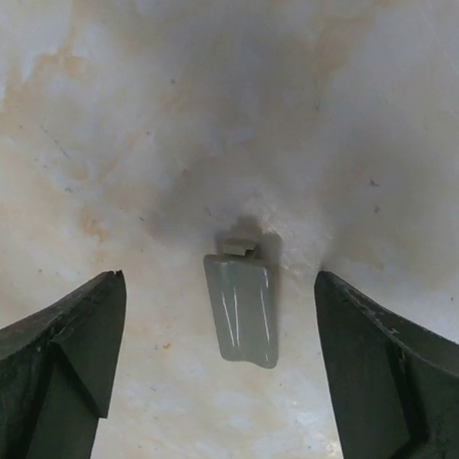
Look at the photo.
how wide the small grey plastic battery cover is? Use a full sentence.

Side to side, the width of the small grey plastic battery cover is about 2.4 centimetres.

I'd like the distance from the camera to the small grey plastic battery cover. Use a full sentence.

The small grey plastic battery cover appears at a camera distance of 16.1 centimetres.

